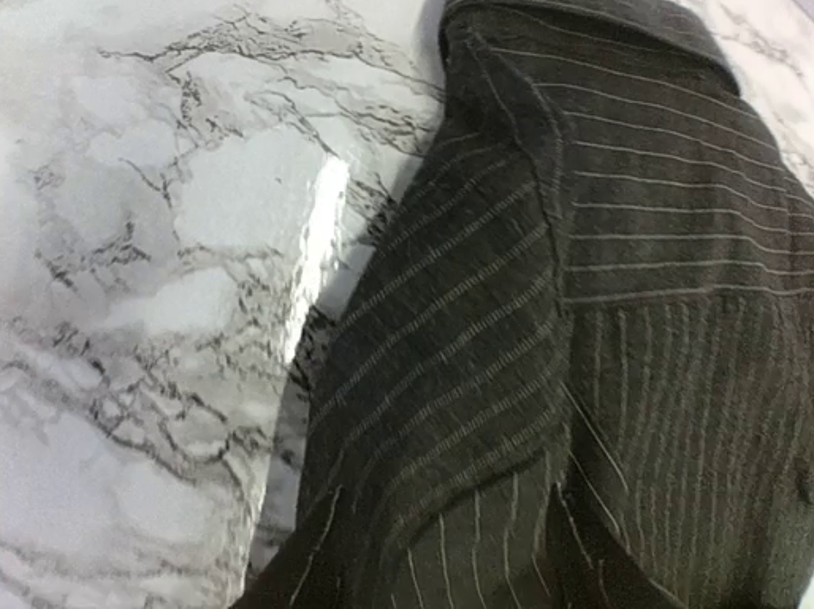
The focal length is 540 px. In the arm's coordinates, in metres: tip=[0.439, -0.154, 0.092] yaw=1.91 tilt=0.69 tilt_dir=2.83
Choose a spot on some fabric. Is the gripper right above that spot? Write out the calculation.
Fabric: at (620, 372)
Spot straight below the gripper: (388, 467)
Gap right in the image ~ 0.101 m
Gap up in the image ~ 0.012 m
Image right, in the arm's axes = (cos(yaw), sin(yaw)) = (cos(1.91), sin(1.91)) = (-0.333, 0.943)
Image up, in the arm's axes = (-sin(yaw), cos(yaw)) = (-0.943, -0.333)
Move = gap right * image right + gap up * image up = 0.101 * (-0.333, 0.943) + 0.012 * (-0.943, -0.333) = (-0.045, 0.091) m
New position = tip + move = (0.439, -0.154) + (-0.045, 0.091) = (0.394, -0.063) m
Distance to move = sqrt((-0.045)**2 + 0.091**2) = 0.102 m
Lined up (within 0.02 m)? 0.102 >= 0.02, so no
